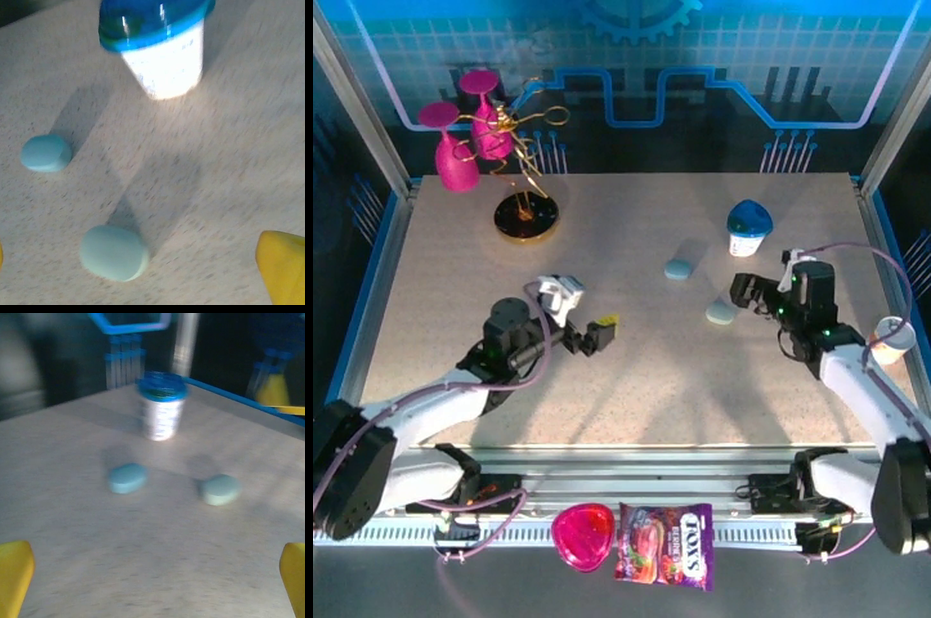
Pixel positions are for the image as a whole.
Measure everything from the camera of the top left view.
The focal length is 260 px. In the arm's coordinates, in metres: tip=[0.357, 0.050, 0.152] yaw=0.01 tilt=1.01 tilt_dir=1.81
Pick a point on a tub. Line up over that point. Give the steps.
Tub: pixel (159, 46)
Going straight down, the gripper lands at: (185, 270)
Error right in the image ≈ 0.011 m, ignoring height (the point only appears left of the landing spot because of the viewpoint)
Error up in the image ≈ 0.161 m
Image right, in the arm's axes = (cos(yaw), sin(yaw)) = (cos(0.01), sin(0.01)) = (1.000, 0.010)
Image up, in the arm's axes = (-sin(yaw), cos(yaw)) = (-0.010, 1.000)
Move = error right × image right + error up × image up = 0.011 × (1.000, 0.010) + 0.161 × (-0.010, 1.000) = (0.009, 0.161) m
New position = tip + move = (0.357, 0.050) + (0.009, 0.161) = (0.366, 0.211) m
Distance to move = √(0.009² + 0.161²) = 0.161 m
Lined up already (within 0.02 m)? 0.161 ≥ 0.02, so no
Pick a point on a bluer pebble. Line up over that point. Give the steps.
Bluer pebble: pixel (46, 153)
Going straight down, the gripper lands at: (185, 270)
Error right in the image ≈ -0.134 m
Error up in the image ≈ 0.120 m
Image right, in the arm's axes = (cos(yaw), sin(yaw)) = (cos(0.01), sin(0.01)) = (1.000, 0.010)
Image up, in the arm's axes = (-sin(yaw), cos(yaw)) = (-0.010, 1.000)
Move = error right × image right + error up × image up = -0.134 × (1.000, 0.010) + 0.120 × (-0.010, 1.000) = (-0.135, 0.119) m
New position = tip + move = (0.357, 0.050) + (-0.135, 0.119) = (0.222, 0.169) m
Distance to move = √((-0.135)² + 0.119²) = 0.180 m
Lined up already (within 0.02 m)? 0.180 ≥ 0.02, so no
